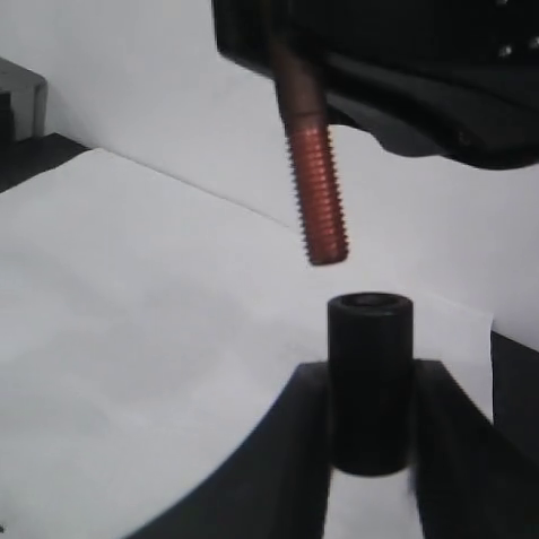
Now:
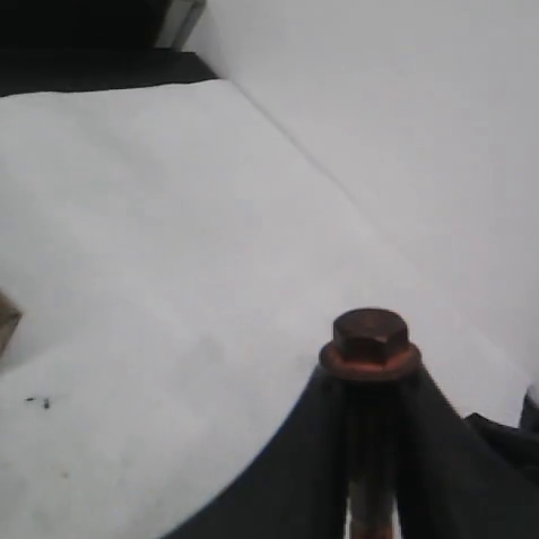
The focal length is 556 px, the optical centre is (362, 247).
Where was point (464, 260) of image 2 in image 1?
[385, 233]
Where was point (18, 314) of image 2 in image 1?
out of view
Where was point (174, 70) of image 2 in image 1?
[41, 158]
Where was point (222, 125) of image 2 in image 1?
[106, 194]
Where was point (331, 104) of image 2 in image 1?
[206, 134]
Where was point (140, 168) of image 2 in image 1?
[31, 269]
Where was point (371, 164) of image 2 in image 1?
[265, 176]
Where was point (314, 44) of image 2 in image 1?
[167, 83]
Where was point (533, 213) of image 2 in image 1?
[427, 167]
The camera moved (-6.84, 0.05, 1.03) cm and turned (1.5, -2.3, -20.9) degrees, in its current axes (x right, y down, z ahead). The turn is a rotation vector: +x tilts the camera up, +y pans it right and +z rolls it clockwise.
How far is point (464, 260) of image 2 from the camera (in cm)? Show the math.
Same point in image 1: (385, 233)
Lens distortion: small
Corrected for the turn = (385, 233) rotated by (-1.5, 2.3, 20.9) degrees = (408, 260)
Disparity in x = 408 - 464 = -56 px
Pixels from centre = 408 - 362 = 46 px
Depth = (focal length · move right - pixels from centre · move ahead) / disparity = (556 · (-6.84) - 46 · 1.03) / (-56) = (-3803.04 - 47.38) / (-56) = -3850.42 / (-56) = 68.8 cm
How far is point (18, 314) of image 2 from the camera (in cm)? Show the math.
Same point in image 1: out of view, so can't triangulate
Depth ≈ 32.1 cm
